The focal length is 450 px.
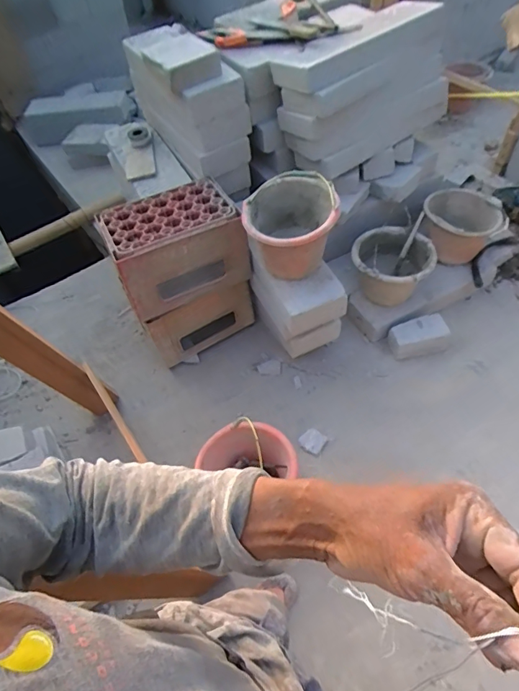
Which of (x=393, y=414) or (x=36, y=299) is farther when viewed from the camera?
(x=36, y=299)

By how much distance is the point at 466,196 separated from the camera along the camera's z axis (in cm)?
190.0

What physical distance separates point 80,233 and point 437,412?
2.076 m

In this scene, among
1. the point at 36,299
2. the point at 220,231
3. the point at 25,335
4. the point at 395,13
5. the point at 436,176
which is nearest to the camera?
the point at 25,335

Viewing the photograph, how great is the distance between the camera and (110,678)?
0.224m

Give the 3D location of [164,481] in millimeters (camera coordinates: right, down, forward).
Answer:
(-71, 103, 339)

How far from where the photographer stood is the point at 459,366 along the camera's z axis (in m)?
1.662

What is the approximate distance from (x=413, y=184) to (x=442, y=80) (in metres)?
0.385

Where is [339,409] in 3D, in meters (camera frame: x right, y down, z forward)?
(0.299, 0.240, 1.681)

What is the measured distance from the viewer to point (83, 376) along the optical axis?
5.003ft

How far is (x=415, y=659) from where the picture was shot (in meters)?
1.203

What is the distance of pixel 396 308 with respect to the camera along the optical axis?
1809 millimetres

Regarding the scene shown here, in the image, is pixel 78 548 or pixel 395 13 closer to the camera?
pixel 78 548

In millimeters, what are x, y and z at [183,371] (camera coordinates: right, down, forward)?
(-312, 106, 1843)

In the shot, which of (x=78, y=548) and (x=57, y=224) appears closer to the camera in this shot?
(x=78, y=548)

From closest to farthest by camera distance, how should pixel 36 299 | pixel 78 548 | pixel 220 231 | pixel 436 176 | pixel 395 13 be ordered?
1. pixel 78 548
2. pixel 220 231
3. pixel 395 13
4. pixel 436 176
5. pixel 36 299

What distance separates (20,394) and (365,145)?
1678 mm

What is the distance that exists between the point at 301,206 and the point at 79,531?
1.327 m

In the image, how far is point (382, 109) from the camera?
5.355ft

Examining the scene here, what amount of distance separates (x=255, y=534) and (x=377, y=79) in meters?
1.680

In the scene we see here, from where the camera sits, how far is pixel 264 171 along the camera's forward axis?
5.773ft

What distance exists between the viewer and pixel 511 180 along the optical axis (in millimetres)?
2425

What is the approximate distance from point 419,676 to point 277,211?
54.81 inches
